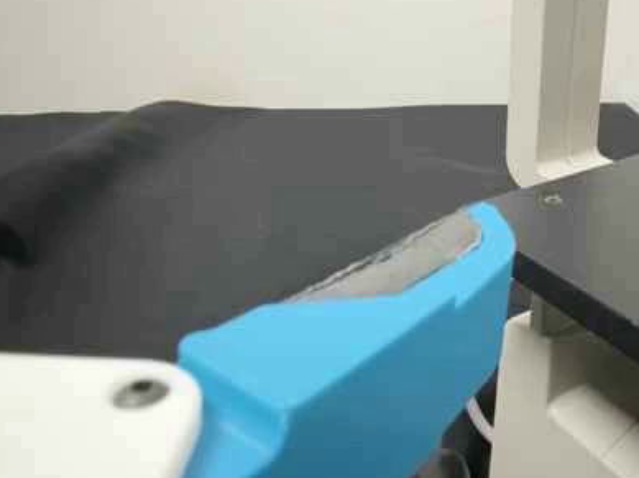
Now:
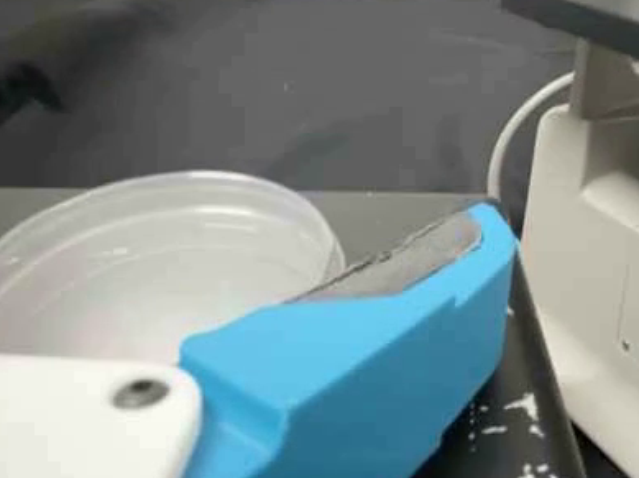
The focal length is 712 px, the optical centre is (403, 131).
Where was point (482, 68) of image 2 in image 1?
[456, 199]
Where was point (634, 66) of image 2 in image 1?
hidden
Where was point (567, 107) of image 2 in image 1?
[530, 321]
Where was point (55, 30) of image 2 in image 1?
[28, 177]
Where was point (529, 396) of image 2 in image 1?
out of view
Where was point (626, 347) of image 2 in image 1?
out of view
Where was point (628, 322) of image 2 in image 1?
out of view
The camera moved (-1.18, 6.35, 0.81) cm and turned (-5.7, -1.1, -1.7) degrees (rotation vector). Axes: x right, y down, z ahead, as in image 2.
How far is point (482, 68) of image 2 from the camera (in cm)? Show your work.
Match in image 1: (456, 199)
Lens distortion: small
Corrected for the turn = (456, 199) rotated by (5.7, 1.1, 1.7) degrees = (469, 130)
Shift in y = 130 − 68 = 62 px
Pixels from centre = 130 − 131 = -1 px
Depth = (focal length × move down − pixels from centre × move ahead) ÷ shift = (712 × 6.35 − (-1) × 0.81) ÷ 62 = (4521.2 − (-0.81)) ÷ 62 = 4522.01 ÷ 62 = 72.9 cm
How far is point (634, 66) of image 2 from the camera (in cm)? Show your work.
Match in image 1: hidden, so can't triangulate
Depth ≈ 30.4 cm
